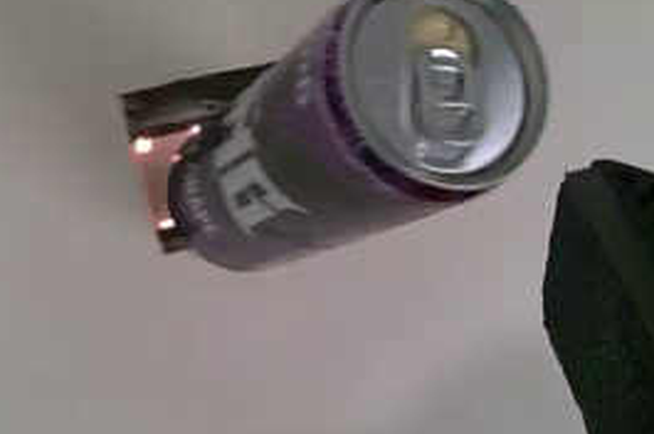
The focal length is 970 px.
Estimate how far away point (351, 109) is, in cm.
21.6
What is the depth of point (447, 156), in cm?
21.9
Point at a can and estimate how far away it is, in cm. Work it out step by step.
Pixel: (405, 104)
Edge pixels: (289, 55), (430, 214)
Apparent size = sqrt((430 - 289)^2 + (214 - 55)^2) = 213 px
Actual size ≈ 5.2 cm
Depth = focal length * actual size / apparent size = 970 * 5.2 / 213 = 23.7 cm
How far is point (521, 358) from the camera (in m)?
0.380
